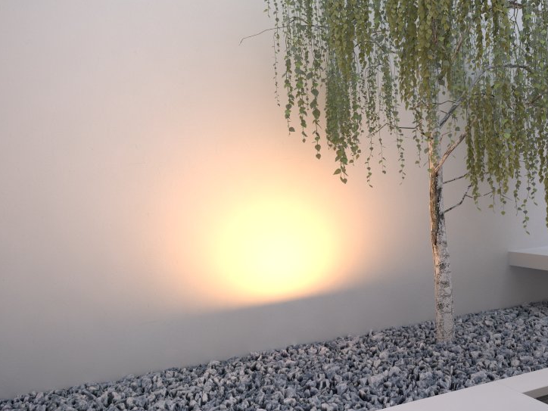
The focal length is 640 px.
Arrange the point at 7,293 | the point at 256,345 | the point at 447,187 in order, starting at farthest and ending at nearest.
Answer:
the point at 447,187
the point at 256,345
the point at 7,293

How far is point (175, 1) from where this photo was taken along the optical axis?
3879 millimetres

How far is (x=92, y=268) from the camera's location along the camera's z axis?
379 cm

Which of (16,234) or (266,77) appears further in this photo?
(266,77)

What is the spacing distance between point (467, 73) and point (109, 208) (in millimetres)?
2384

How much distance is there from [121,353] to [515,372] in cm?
213

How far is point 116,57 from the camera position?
3812 millimetres

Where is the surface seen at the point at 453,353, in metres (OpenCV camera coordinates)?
(0.95, 0.80, 3.32)

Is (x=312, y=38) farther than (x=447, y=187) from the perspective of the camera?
No

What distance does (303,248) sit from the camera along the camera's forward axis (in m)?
4.04

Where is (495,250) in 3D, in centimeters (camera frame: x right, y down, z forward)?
(156, 33, 436)

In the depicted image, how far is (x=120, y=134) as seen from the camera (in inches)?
150

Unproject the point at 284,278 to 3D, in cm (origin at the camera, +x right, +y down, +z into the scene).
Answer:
(8, 44, 402)

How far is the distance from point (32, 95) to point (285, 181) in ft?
4.39

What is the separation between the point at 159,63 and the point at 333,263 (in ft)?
4.99

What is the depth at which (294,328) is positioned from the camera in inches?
159

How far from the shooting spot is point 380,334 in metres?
3.99

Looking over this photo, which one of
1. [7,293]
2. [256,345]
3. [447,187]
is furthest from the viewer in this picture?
[447,187]

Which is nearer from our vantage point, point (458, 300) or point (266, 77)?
point (266, 77)

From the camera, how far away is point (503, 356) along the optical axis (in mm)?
3183

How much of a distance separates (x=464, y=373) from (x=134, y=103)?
2.30m

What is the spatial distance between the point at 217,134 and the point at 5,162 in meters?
1.01

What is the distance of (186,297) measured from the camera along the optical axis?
153 inches
